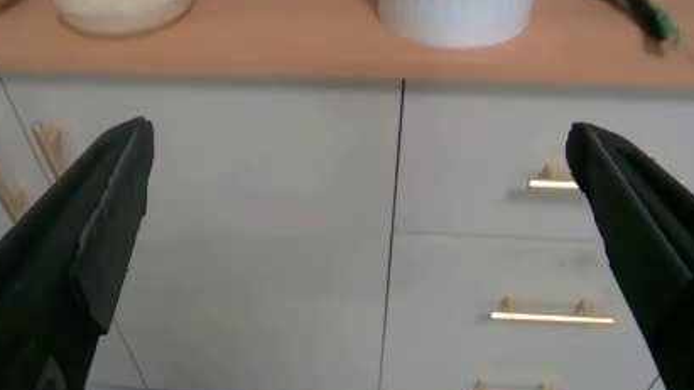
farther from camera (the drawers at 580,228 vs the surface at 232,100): the drawers at 580,228
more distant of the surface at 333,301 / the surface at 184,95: the surface at 333,301
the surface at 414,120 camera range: 20.6 inches
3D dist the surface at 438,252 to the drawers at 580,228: 6.3 inches
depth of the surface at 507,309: 29.4 inches
